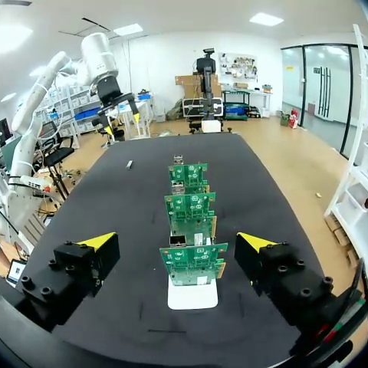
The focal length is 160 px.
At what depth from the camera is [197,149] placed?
650 mm

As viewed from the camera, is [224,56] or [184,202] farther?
[224,56]

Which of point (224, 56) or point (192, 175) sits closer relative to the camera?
point (192, 175)

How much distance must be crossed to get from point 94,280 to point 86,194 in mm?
493

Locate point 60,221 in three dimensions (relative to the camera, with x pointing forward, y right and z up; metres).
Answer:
(0.365, -0.363, -0.115)

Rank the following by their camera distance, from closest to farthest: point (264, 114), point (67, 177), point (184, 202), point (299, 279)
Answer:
1. point (299, 279)
2. point (184, 202)
3. point (67, 177)
4. point (264, 114)

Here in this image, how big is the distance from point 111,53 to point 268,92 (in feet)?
14.15

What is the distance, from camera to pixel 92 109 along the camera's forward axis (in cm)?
355.5

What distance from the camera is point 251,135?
2717mm

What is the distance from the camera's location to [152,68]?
306.8cm

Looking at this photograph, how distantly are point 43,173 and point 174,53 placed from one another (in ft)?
12.63

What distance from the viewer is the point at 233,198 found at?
15.83 inches

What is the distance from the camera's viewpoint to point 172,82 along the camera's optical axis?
3.31 meters

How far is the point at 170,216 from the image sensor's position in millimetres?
222

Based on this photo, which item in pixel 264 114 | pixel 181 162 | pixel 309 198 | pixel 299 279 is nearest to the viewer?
pixel 299 279

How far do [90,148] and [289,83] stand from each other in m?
5.24

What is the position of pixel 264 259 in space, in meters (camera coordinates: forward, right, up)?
(0.069, 0.041, -0.039)

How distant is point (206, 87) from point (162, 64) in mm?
2100

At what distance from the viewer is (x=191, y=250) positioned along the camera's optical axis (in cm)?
14.2

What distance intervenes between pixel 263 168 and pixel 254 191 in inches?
5.33

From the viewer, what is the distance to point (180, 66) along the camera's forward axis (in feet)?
10.11

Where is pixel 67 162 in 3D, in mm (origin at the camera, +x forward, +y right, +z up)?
(2580, -2291, 413)

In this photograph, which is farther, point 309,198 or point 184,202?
point 309,198
